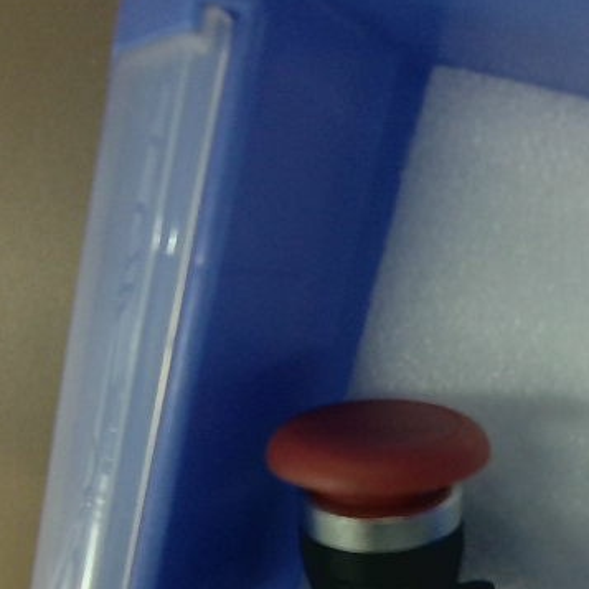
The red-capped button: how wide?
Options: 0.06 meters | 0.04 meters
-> 0.04 meters
